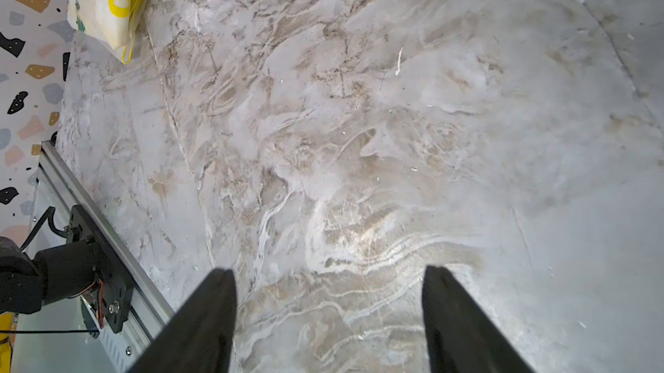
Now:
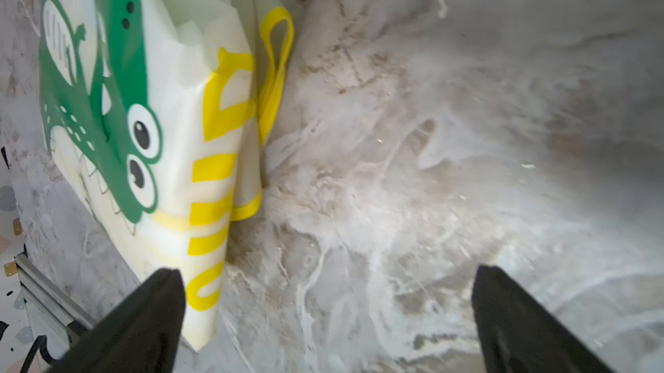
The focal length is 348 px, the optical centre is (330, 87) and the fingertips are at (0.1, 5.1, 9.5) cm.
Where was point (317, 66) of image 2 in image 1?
[322, 77]
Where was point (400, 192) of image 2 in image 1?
[345, 167]
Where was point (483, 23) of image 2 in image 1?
[414, 85]
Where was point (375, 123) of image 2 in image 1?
[344, 122]
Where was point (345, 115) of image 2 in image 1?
[329, 111]
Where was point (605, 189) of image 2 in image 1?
[446, 192]
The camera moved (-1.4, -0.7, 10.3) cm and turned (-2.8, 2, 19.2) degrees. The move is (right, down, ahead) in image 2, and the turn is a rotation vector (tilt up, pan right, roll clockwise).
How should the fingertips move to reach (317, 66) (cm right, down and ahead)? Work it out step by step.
Same point in image 1: (322, 77)
Lens distortion: small
Corrected for the turn = (322, 77) rotated by (2.8, -2, -19.2) degrees = (304, 65)
Parallax in x = 304 - 317 = -13 px
Pixels from centre = 304 - 330 = -26 px
Depth = (focal length * move right - pixels from centre * move ahead) / parallax = (348 * (-1.4) - (-26) * 10.3) / (-13) = (-487.2 - (-267.8)) / (-13) = -219.4 / (-13) = 16.9 cm
Right of the camera = (x - centre x) * depth / focal length = (317 - 330) * 16.9 / 348 = -0.6 cm
Down from the camera = (y - centre y) * depth / focal length = (66 - 87) * 16.9 / 348 = -1.0 cm
Offset = (right, down, depth) - fingertips = (-0.6, -1.0, 16.9) - (0.1, 5.1, 9.5) = (-0.7, -6.1, 7.4) cm
Is that point where the fingertips would close? no
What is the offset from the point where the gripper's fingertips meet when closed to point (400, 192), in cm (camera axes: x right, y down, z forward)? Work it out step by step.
Same point in image 1: (345, 167)
Lens distortion: small
Corrected for the turn = (345, 167) rotated by (2.8, -2, -19.2) degrees = (355, 142)
Parallax in y = 142 - 192 = -50 px
Pixels from centre = 142 - 87 = 55 px
Depth = (focal length * move down - pixels from centre * move ahead) / parallax = (348 * (-0.7) - 55 * 10.3) / (-50) = (-243.6 - 566.5) / (-50) = -810.1 / (-50) = 16.2 cm
Right of the camera ≈ 3.2 cm
Down from the camera ≈ 4.6 cm
Offset = (right, down, depth) - fingertips = (3.2, 4.6, 16.2) - (0.1, 5.1, 9.5) = (3.1, -0.5, 6.7) cm
Is that point where the fingertips would close? no
